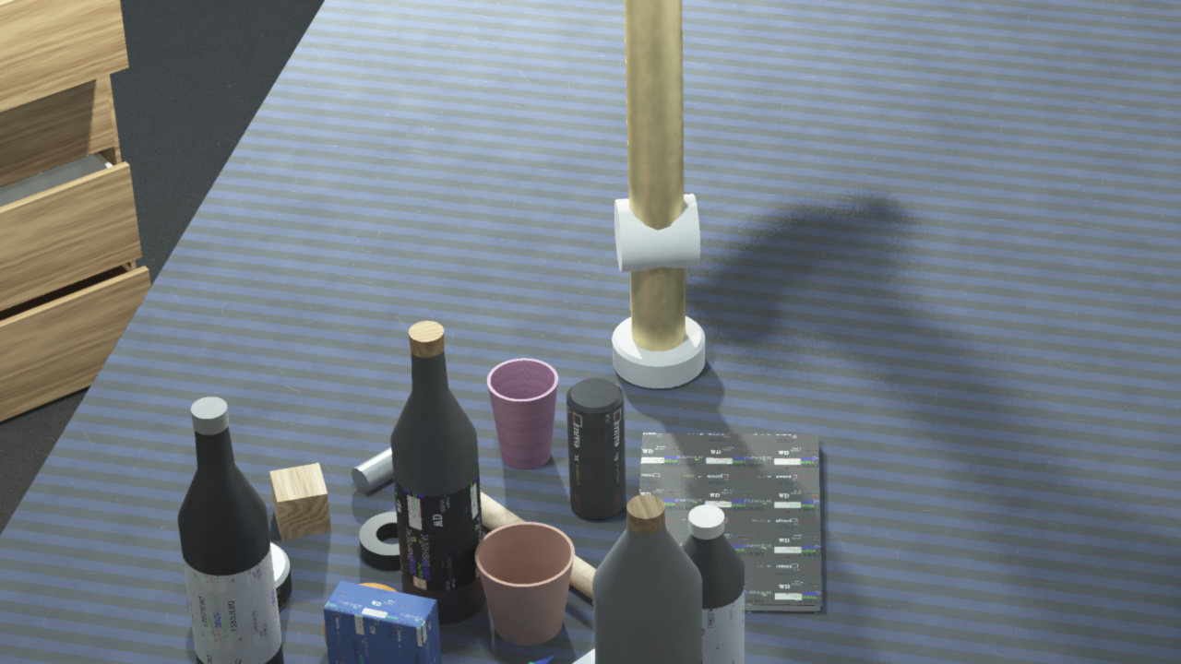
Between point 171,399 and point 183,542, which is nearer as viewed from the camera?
point 183,542

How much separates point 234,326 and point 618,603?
0.851 metres

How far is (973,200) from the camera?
130.27 inches

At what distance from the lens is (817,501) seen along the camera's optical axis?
2889 mm

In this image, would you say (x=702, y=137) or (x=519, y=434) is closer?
(x=519, y=434)

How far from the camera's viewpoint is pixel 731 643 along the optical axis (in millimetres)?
2648

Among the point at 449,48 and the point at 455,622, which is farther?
the point at 449,48

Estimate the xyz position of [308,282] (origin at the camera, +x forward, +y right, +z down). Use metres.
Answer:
(3.216, -0.295, -0.052)

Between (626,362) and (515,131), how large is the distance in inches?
19.26

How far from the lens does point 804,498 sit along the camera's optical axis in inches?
113.91

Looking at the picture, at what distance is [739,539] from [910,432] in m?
0.240

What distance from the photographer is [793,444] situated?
2.959 meters

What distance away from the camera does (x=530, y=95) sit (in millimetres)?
3504

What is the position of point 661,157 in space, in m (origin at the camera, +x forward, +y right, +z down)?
(2.911, 0.067, -0.166)

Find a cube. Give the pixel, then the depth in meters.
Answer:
[300, 502], 2.857 meters

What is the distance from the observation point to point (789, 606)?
9.107 ft

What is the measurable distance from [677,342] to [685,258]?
0.363ft

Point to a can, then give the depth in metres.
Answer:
(596, 448), 2.834 metres

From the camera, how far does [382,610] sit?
2.532 meters
